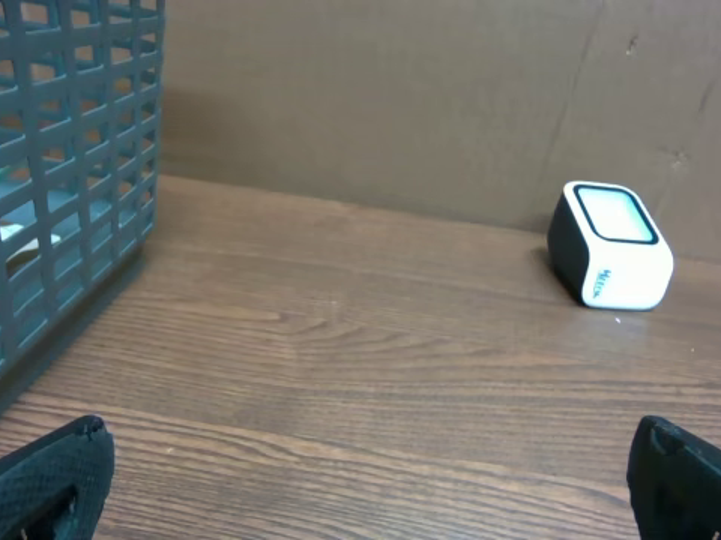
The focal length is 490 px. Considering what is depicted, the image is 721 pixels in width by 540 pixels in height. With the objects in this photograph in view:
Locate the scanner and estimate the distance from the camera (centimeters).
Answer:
(609,245), 46.1 centimeters

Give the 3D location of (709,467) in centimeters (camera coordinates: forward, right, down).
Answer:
(7.1, 5.2, 2.9)

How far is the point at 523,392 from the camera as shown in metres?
0.36

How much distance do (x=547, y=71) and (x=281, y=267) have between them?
1.194 ft

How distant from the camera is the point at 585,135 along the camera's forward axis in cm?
56.5

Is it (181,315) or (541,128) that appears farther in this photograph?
(541,128)

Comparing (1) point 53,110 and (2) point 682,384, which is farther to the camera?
(2) point 682,384

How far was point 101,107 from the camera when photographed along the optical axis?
0.29 m

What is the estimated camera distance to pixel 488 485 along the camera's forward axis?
0.29 metres

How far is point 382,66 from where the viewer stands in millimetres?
559

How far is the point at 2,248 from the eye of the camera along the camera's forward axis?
0.771 ft

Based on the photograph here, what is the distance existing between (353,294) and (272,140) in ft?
0.91

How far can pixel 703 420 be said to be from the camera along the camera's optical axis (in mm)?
360

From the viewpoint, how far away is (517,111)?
562 mm

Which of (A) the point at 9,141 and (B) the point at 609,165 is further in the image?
(B) the point at 609,165

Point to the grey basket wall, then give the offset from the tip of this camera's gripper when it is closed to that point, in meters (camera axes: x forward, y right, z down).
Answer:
[60, 179], offset (0.173, -0.165, -0.084)

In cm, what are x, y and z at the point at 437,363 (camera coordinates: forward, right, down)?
(37.8, 6.0, 7.3)

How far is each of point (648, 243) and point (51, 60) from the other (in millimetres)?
498

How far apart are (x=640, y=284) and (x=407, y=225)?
0.26 m
